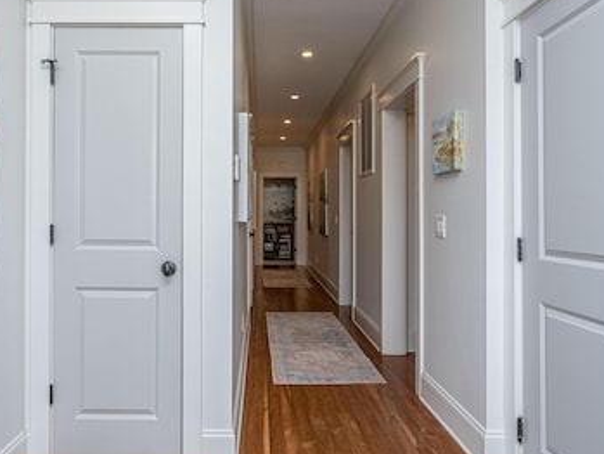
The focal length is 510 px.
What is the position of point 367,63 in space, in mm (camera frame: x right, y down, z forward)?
(554, -1473, 4796)

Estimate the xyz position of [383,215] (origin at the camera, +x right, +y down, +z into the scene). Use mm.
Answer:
(604, -86, 4188)

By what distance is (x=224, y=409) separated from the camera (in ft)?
7.09

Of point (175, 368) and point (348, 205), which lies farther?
point (348, 205)

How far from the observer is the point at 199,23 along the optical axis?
7.04 feet

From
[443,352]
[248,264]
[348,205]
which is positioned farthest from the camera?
[348,205]

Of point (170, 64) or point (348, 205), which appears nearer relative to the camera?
point (170, 64)

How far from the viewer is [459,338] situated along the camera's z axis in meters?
2.69

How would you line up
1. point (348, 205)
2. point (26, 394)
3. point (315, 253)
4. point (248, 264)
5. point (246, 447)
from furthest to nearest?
point (315, 253), point (348, 205), point (248, 264), point (246, 447), point (26, 394)

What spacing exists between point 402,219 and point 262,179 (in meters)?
6.65

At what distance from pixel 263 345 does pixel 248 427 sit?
1743 mm

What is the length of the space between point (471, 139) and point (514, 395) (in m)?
1.15

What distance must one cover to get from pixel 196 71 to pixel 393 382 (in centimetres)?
242

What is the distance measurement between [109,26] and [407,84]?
2059 mm

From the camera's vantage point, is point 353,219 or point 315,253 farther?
point 315,253

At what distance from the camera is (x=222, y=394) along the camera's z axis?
2165 mm

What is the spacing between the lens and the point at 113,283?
6.93 feet

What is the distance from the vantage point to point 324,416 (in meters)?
2.85

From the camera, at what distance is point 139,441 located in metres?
2.12

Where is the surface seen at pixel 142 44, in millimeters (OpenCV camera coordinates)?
(-692, -790, 2125)

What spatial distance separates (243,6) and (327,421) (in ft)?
8.45

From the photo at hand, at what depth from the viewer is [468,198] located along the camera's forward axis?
261 cm

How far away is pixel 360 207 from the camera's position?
516 cm
